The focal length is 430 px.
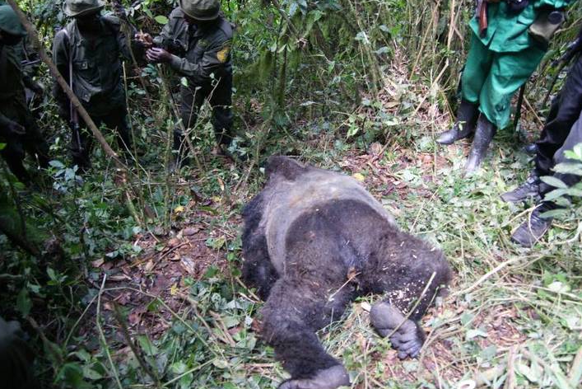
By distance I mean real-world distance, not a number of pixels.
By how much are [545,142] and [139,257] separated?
12.2ft

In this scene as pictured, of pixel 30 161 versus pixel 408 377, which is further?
pixel 30 161

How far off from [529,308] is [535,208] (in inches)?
39.7

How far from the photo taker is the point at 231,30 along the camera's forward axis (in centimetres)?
519

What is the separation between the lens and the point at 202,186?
194 inches

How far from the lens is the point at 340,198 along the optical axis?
3.19m

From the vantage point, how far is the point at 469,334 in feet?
8.83

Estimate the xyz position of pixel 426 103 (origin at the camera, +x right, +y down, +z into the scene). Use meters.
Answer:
(1.63, -1.09, 5.15)

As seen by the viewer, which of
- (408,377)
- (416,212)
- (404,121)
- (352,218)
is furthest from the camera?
(404,121)

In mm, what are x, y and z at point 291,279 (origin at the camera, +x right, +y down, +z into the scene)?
(7, 583, 2968)

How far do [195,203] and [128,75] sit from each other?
3364mm

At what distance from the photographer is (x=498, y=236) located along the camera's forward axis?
3507 mm

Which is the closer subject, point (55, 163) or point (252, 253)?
point (252, 253)

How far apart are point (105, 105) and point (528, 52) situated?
4.78 metres

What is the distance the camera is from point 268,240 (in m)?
3.45

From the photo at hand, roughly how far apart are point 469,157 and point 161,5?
18.0 feet

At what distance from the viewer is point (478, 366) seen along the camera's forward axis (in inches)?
99.2

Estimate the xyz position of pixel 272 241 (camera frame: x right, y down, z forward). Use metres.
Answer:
(-0.14, 0.36, 3.37)

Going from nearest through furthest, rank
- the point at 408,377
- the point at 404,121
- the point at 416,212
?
1. the point at 408,377
2. the point at 416,212
3. the point at 404,121

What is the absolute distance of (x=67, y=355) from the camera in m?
2.73

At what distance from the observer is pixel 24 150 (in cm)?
551

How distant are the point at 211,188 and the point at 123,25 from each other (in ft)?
6.19

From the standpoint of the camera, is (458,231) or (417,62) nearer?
(458,231)
